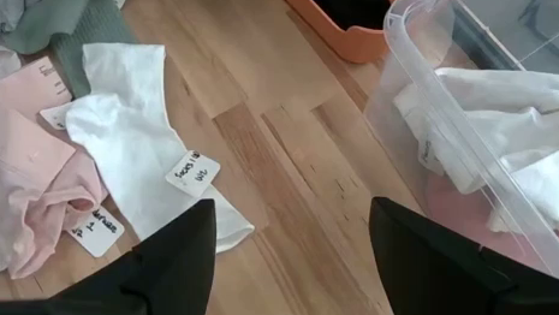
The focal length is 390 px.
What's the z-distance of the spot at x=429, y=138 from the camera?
12.4 in.
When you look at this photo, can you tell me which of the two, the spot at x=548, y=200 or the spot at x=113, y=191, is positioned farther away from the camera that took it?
The spot at x=113, y=191.
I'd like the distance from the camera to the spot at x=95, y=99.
13.9 in.
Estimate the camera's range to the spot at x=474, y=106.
13.4 in.
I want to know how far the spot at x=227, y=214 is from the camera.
14.0 in.
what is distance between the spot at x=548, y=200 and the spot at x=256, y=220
8.7 in.
